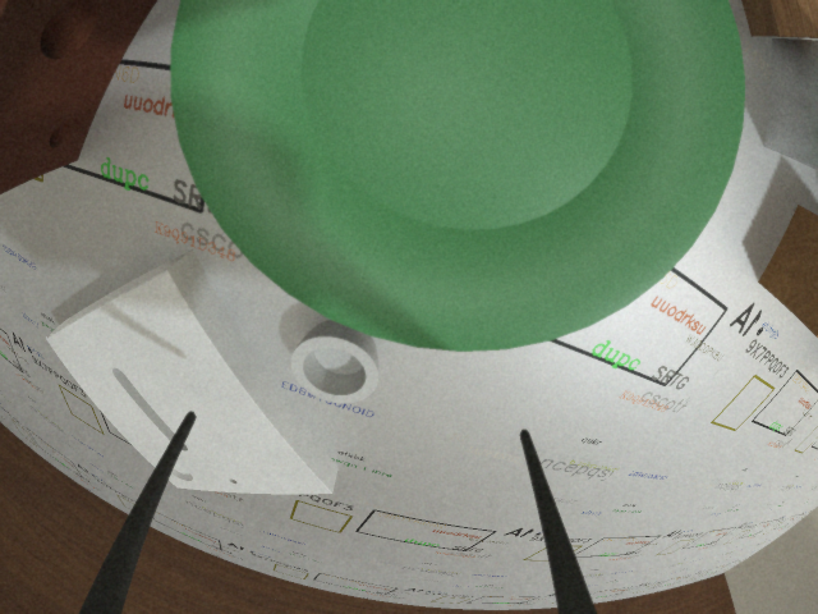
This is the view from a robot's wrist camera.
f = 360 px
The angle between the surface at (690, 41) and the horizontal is 16°.
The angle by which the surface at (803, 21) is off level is 0°.
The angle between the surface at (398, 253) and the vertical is 63°.
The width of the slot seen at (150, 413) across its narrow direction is 1.0 cm.
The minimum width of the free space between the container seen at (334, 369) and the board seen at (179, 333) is 2.2 cm.
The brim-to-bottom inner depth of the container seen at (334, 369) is 1.0 cm.
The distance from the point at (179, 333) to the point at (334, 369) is 6.0 cm.
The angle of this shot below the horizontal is 57°.
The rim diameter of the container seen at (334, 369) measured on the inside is 2.2 cm.
